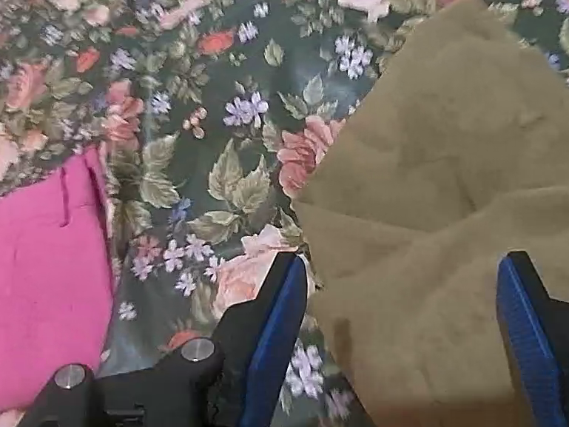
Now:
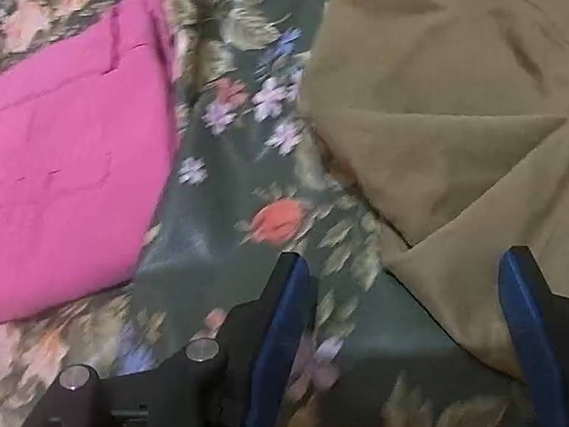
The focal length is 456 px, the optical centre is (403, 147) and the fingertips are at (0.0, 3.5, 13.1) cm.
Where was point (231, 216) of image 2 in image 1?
[154, 342]
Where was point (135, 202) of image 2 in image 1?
[92, 332]
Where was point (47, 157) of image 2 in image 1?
[30, 290]
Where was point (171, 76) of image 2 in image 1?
[107, 234]
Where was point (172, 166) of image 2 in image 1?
[114, 306]
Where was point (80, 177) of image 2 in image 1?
[54, 309]
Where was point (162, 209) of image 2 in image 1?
[110, 337]
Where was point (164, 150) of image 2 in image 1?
[107, 293]
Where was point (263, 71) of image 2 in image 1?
[170, 229]
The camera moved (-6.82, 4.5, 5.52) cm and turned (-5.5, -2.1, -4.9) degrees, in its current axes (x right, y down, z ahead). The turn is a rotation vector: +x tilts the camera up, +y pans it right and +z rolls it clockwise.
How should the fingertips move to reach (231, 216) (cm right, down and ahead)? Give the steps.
Same point in image 1: (154, 342)
Lens distortion: too large to triangulate
Depth by eye: about 14.9 cm
Right of the camera: about -6.0 cm
Down from the camera: about 2.4 cm
From the fingertips = (right, down, depth) - fingertips = (-6.0, 2.4, 14.9) - (0.0, 3.5, 13.1) = (-6.0, -1.1, 1.8) cm
Between the fingers? no
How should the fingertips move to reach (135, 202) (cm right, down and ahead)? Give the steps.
Same point in image 1: (92, 332)
Lens distortion: too large to triangulate
Depth by eye: about 15.2 cm
Right of the camera: about -10.3 cm
Down from the camera: about 2.1 cm
From the fingertips = (right, down, depth) - fingertips = (-10.3, 2.1, 15.2) - (0.0, 3.5, 13.1) = (-10.3, -1.4, 2.1) cm
Between the fingers? no
